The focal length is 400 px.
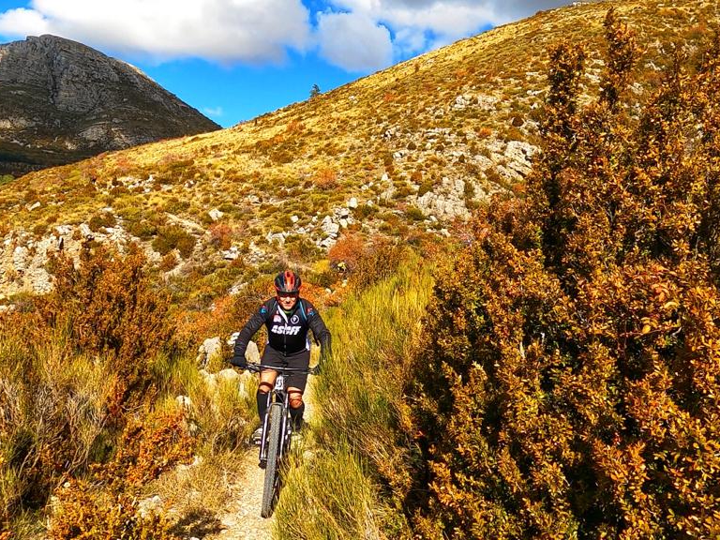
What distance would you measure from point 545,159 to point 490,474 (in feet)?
8.25

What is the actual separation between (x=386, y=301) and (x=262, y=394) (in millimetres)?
2775

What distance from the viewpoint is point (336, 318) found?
844cm

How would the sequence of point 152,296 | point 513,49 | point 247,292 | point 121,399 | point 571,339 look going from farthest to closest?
point 513,49
point 247,292
point 152,296
point 121,399
point 571,339

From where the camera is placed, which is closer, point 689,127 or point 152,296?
point 689,127

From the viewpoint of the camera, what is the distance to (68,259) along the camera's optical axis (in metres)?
6.79

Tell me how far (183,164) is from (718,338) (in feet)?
91.4

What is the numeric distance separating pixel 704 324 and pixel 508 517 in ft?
4.81

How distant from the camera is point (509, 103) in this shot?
23960 mm

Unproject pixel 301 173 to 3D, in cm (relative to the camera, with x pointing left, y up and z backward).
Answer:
(320, 531, -2241)

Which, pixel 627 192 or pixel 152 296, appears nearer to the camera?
pixel 627 192

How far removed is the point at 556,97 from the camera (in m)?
3.43

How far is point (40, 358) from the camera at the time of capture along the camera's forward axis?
4738 mm

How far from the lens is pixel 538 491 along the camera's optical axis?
88.2 inches

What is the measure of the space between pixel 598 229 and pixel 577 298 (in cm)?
54

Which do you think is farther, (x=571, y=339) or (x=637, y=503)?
(x=571, y=339)

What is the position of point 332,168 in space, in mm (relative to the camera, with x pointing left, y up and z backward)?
(1497, 5604, -22286)

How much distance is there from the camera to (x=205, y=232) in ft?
56.5

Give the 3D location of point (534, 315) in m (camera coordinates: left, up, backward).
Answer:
(-1.23, -0.32, -2.78)

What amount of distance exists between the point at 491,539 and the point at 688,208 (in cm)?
224

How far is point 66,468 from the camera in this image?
13.4 ft

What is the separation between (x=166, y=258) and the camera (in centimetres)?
1544

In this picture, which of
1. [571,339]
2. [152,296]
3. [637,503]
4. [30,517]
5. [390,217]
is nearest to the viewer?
[637,503]
